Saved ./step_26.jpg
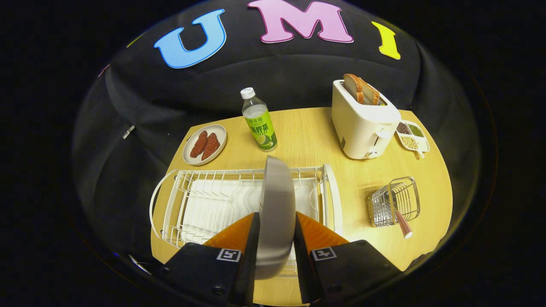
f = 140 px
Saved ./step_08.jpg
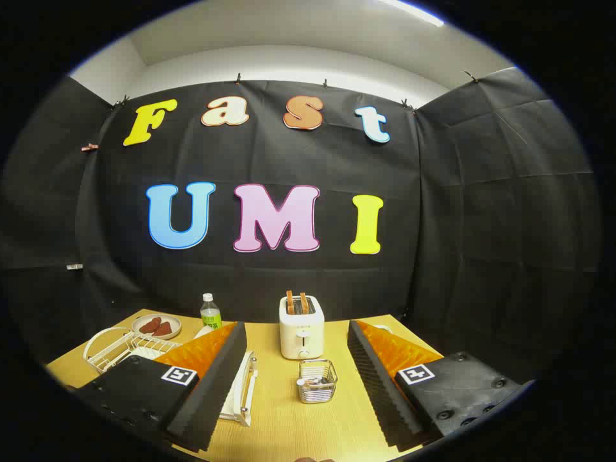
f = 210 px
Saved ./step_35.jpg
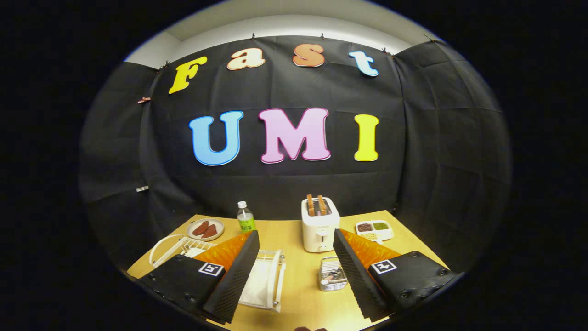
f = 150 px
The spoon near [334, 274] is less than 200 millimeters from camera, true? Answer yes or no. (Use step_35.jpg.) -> no
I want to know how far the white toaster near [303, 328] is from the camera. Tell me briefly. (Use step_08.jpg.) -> Approximately 467 millimeters.
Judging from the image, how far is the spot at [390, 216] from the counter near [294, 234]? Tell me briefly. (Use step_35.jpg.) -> Around 497 millimeters.
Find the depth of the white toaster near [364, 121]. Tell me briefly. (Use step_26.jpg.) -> Roughly 220 millimeters from the viewpoint.
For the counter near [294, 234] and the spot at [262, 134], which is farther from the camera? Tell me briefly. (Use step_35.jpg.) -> The spot at [262, 134], by depth.
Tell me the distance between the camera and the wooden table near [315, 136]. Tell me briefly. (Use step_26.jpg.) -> Approximately 411 millimeters.
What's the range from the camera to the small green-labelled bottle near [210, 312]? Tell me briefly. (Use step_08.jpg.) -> It's 504 millimeters away.
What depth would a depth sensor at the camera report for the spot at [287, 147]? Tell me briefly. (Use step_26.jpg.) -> Close to 406 millimeters.
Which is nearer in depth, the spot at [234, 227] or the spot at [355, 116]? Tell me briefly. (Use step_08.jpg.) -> The spot at [234, 227], I think.
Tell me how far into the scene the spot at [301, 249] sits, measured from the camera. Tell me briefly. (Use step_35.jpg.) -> The camera is 485 millimeters from the spot at [301, 249].
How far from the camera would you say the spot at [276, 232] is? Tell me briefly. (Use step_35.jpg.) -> Somewhere near 604 millimeters.
